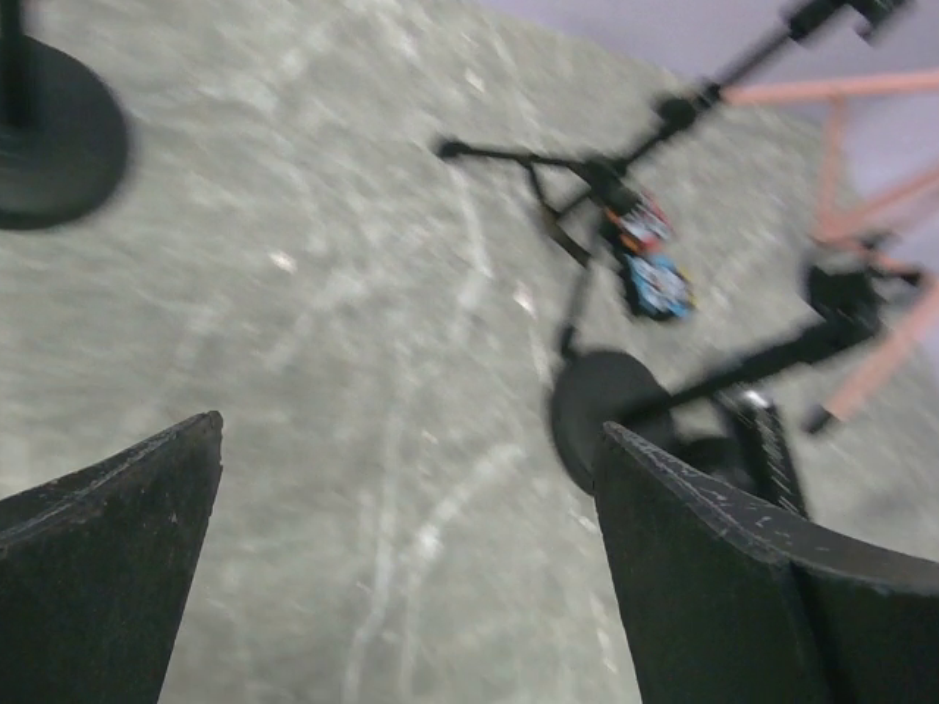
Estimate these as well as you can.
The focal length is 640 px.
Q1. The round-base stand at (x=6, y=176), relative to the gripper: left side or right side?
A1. left

